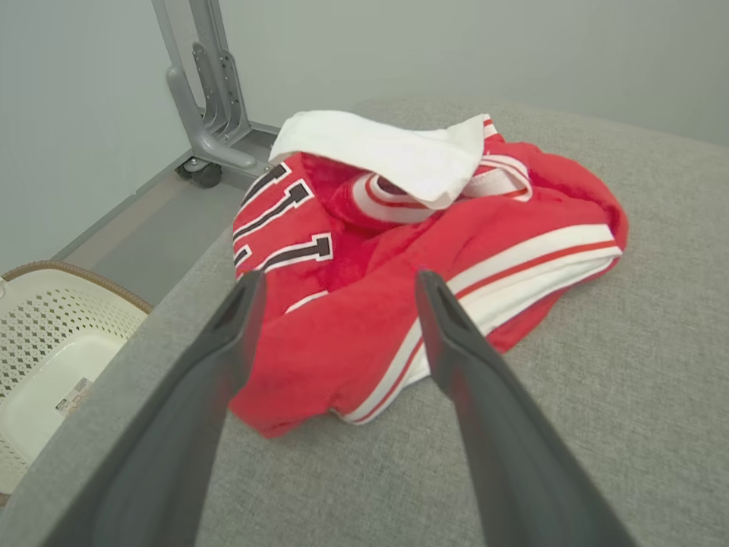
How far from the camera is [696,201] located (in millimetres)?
250

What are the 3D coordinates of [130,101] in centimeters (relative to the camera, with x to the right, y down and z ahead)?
(-40.7, -30.0, 59.4)

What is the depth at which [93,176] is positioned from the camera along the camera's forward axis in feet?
1.898

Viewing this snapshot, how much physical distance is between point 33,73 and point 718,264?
74.3 centimetres

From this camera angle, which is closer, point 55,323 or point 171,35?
point 55,323

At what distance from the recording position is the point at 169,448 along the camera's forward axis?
2.31 inches

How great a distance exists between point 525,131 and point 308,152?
204 millimetres

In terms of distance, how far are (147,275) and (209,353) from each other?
27.62 inches

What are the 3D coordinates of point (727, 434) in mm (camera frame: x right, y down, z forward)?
(148, 66, 158)

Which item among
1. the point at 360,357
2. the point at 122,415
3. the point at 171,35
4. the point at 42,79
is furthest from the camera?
the point at 171,35

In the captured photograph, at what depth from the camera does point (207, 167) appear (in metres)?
0.794

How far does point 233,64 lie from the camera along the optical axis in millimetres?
758

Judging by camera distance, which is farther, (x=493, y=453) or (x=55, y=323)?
(x=55, y=323)

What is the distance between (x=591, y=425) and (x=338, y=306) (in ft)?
0.379

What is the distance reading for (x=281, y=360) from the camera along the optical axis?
0.442ft

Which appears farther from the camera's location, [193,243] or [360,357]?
[193,243]

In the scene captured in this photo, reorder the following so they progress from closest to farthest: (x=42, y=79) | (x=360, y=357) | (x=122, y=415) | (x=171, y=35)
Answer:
(x=360, y=357)
(x=122, y=415)
(x=42, y=79)
(x=171, y=35)

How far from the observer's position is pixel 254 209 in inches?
7.35

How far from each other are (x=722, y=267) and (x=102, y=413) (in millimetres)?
339

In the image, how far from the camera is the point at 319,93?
0.741 meters

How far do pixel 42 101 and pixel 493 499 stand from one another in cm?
69.1

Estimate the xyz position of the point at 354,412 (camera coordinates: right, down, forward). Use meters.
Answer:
(-0.004, 0.052, 0.140)

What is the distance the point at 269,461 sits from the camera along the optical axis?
6.06 inches
